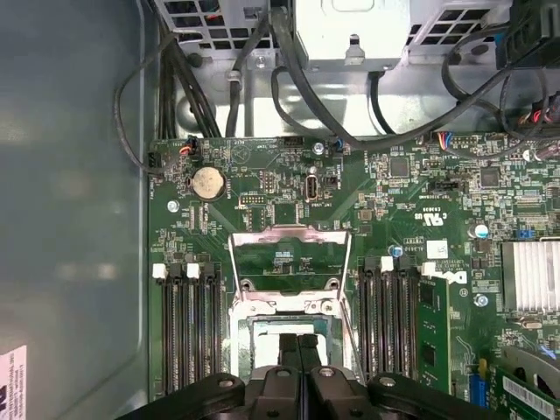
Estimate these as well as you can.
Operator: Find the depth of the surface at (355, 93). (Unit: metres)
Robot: Maybe 0.239 m.
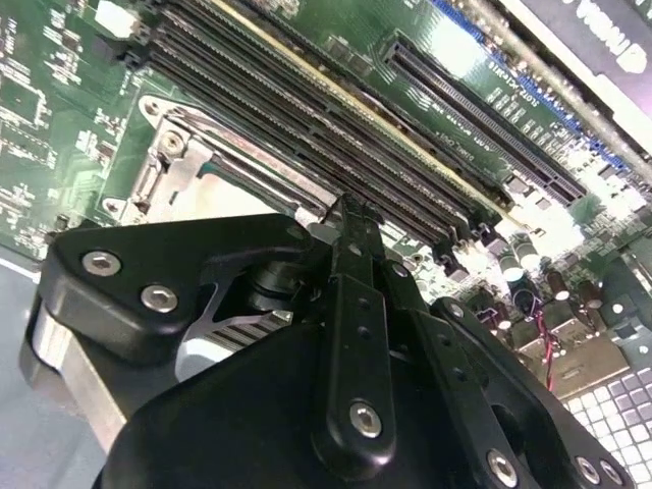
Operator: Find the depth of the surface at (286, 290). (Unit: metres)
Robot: Maybe 0.109 m.
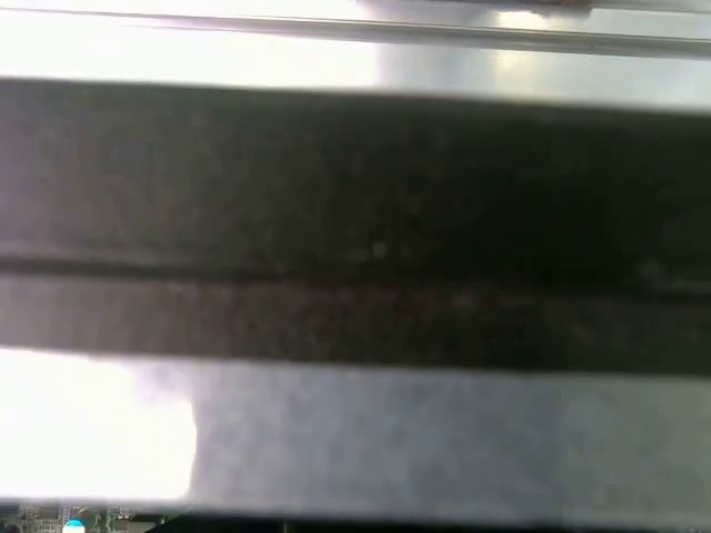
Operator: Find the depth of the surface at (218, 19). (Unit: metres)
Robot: Maybe 0.208 m.
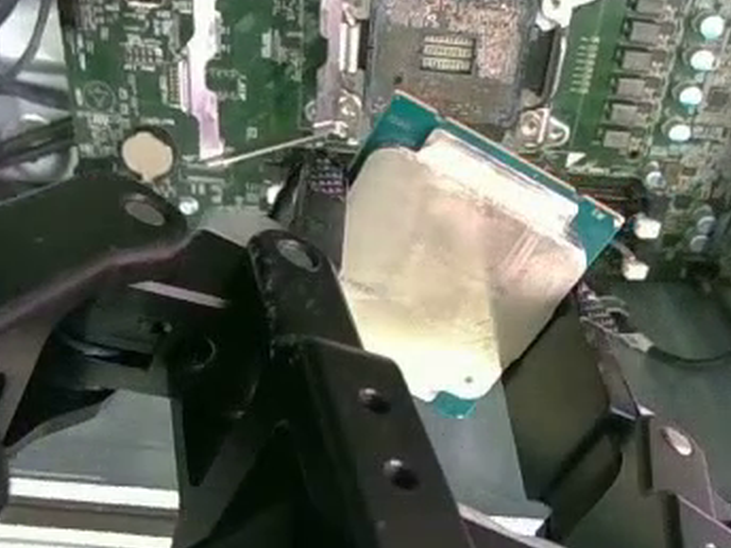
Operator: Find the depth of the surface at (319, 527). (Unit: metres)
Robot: Maybe 0.074 m.
